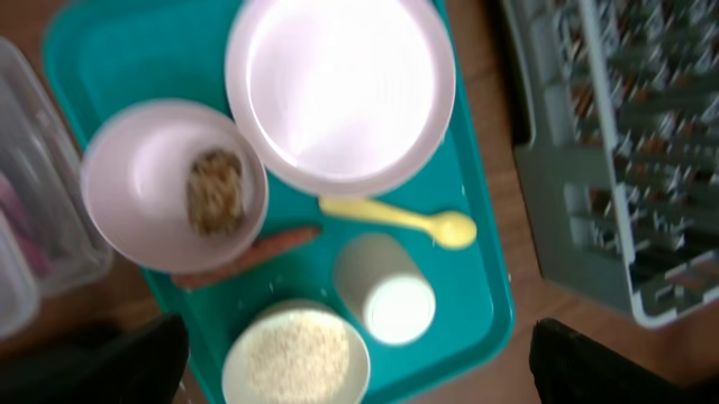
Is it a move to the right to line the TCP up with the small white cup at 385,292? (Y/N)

Y

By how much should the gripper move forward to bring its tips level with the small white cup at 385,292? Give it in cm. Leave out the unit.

13.7

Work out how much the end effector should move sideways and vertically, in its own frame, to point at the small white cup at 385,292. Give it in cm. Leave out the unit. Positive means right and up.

[1.8, -10.1]

